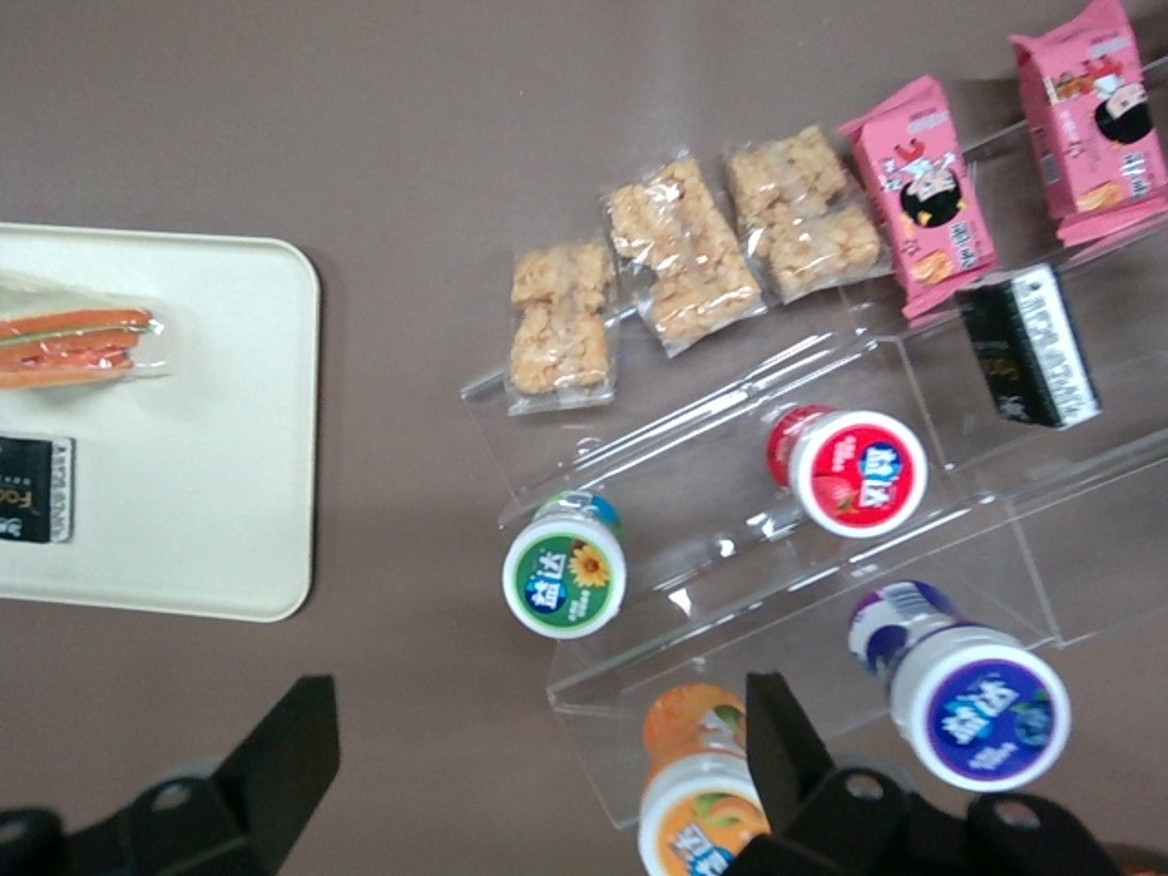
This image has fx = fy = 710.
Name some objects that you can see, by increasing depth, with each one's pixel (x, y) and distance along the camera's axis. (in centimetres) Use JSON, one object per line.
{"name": "blue-label white bottle", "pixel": [982, 712], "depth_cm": 24.4}
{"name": "orange-label white bottle", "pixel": [699, 805], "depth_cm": 25.4}
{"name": "black box", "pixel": [1021, 331], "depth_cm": 31.8}
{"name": "pink snack package", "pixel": [1095, 141], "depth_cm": 37.7}
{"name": "pink snack package", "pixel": [907, 154], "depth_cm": 38.4}
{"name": "wrapped sandwich", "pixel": [52, 333], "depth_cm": 43.6}
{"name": "clear plastic tray", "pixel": [1044, 537], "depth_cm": 46.1}
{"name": "black box", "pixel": [35, 473], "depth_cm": 47.9}
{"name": "white tray", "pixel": [194, 484], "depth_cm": 50.0}

